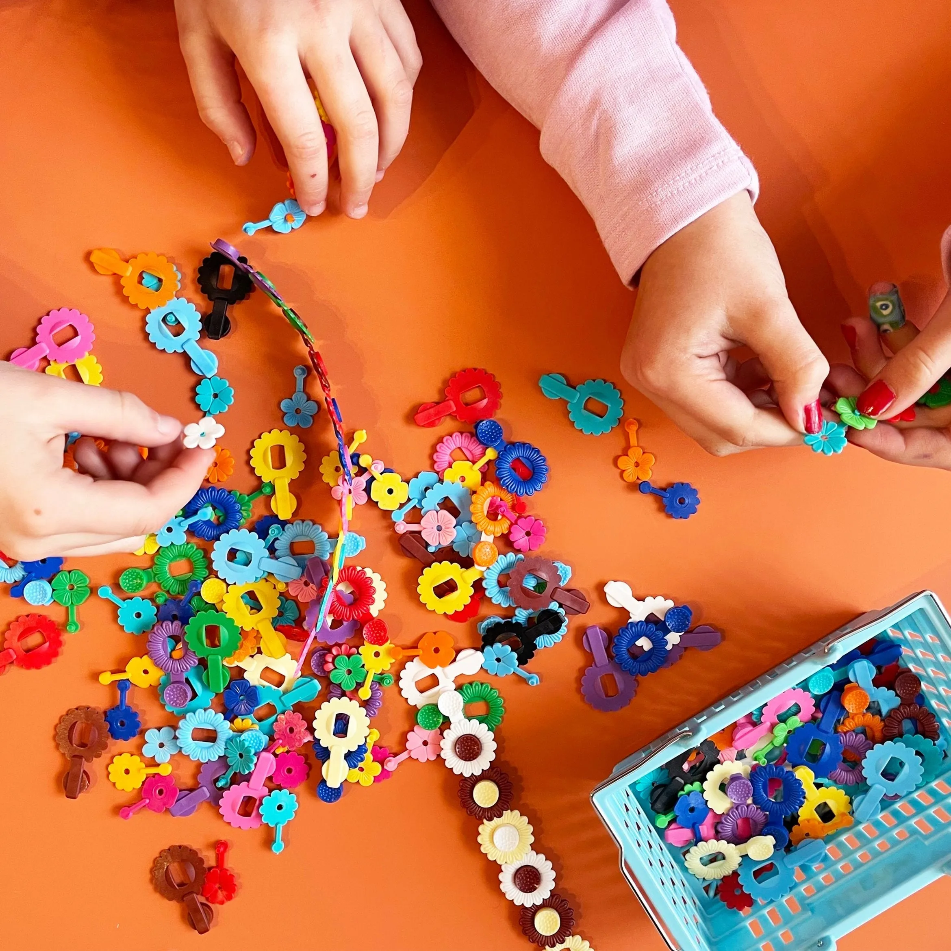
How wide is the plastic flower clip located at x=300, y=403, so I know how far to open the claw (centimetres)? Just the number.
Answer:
2.1
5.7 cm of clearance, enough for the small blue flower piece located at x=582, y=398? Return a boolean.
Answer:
true
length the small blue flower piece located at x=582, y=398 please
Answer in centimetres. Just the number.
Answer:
4.9
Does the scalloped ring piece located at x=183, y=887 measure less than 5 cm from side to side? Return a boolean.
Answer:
true
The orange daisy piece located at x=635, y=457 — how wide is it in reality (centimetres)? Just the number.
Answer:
2.0
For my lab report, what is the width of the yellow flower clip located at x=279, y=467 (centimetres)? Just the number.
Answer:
2.8
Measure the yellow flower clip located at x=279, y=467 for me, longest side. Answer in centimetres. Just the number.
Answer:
4.9
